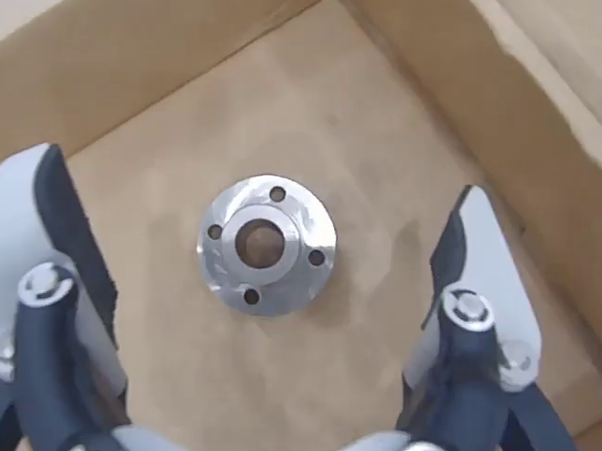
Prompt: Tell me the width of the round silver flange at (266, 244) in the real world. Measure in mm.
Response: 56 millimeters

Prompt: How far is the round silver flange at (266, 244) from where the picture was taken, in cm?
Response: 17.5 centimeters

